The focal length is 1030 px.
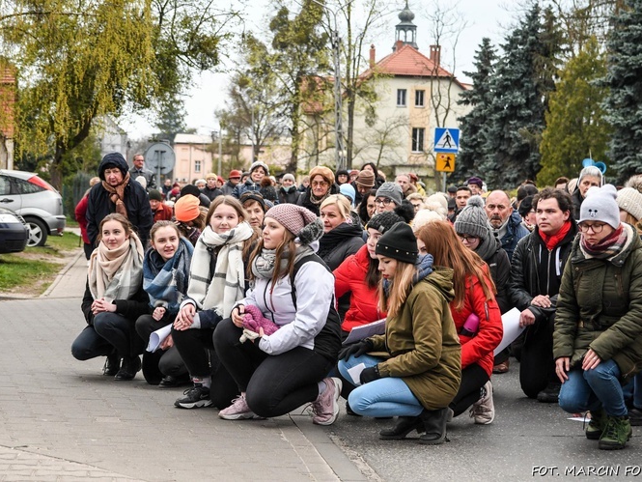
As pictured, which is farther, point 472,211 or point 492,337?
point 472,211

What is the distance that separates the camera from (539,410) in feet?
27.8

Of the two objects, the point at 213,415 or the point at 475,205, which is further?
the point at 475,205

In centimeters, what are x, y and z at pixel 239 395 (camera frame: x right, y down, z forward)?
(-62, 119, 794)

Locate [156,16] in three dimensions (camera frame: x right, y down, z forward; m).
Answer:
(-5.08, -6.93, 31.96)

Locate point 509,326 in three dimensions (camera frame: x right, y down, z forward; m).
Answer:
(1.56, 0.70, 8.53)

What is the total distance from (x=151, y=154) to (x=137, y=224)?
39.8ft

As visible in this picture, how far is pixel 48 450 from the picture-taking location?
6.36m

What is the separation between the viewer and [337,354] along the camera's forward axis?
7.53 metres

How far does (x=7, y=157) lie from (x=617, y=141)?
21235 mm

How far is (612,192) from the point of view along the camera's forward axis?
284 inches

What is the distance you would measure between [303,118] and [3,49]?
35280 millimetres

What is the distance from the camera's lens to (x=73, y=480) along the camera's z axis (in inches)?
223

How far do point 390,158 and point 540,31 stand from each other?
101 ft

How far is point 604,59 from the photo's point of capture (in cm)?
4420

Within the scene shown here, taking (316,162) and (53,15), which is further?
(316,162)

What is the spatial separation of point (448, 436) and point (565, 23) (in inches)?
1708

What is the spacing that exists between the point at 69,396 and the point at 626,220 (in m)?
4.57

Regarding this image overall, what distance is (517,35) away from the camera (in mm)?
49867

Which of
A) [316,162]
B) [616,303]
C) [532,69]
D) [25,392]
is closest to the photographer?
[616,303]

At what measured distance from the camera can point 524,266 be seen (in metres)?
9.17

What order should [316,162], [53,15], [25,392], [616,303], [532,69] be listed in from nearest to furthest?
[616,303]
[25,392]
[53,15]
[532,69]
[316,162]

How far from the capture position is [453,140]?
69.8 ft
